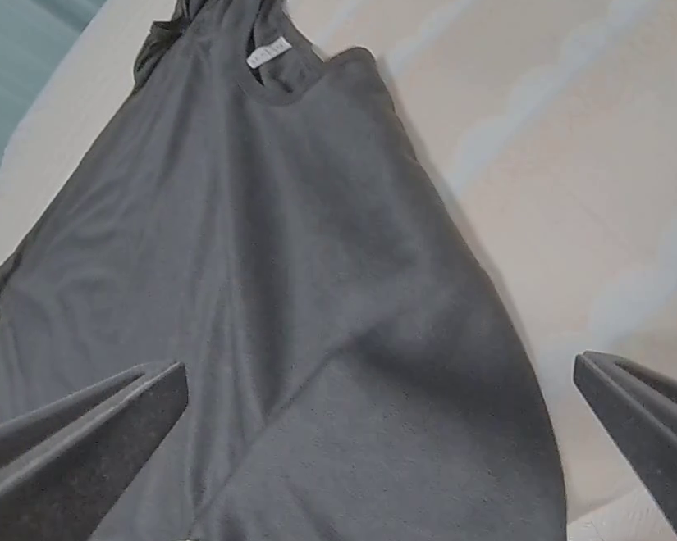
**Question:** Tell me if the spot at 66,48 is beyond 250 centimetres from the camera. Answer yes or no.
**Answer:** no

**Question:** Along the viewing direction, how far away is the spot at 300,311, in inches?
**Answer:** 7.1 inches

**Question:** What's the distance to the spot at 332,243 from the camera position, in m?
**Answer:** 0.176 metres

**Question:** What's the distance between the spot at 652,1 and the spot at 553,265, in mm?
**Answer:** 110 millimetres

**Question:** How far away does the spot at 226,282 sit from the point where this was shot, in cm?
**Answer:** 22.0 centimetres

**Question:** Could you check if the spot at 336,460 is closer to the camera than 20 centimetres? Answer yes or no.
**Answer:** yes

